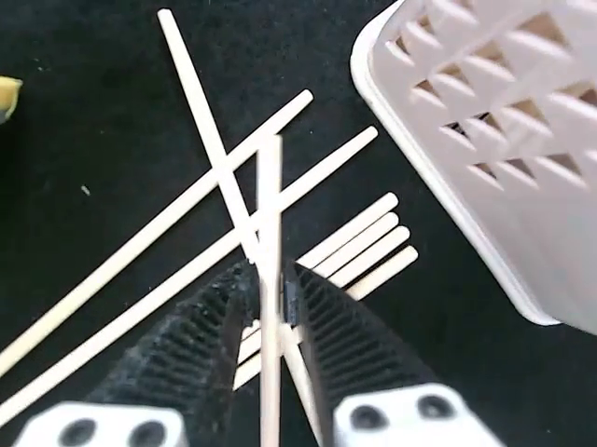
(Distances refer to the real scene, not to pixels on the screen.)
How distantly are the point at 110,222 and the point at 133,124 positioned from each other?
0.035 metres

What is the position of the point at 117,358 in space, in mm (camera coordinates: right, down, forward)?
(-62, 50, 151)

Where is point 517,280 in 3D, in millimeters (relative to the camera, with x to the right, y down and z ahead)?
(91, 26, 173)

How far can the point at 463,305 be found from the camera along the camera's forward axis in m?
0.171

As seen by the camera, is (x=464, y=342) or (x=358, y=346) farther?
(x=464, y=342)

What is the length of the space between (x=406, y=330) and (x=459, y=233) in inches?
1.74

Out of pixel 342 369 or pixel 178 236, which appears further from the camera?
pixel 178 236

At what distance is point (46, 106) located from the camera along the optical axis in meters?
0.143

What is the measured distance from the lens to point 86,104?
0.145 meters

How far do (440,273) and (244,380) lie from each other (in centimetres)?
8.7

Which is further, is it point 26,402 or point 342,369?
point 26,402

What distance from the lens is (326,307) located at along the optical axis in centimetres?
11.3

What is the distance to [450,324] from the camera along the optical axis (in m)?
0.170

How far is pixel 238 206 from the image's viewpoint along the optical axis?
154 mm

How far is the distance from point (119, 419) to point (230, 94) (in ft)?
0.368

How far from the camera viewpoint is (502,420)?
0.177m

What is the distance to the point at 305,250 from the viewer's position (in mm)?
161
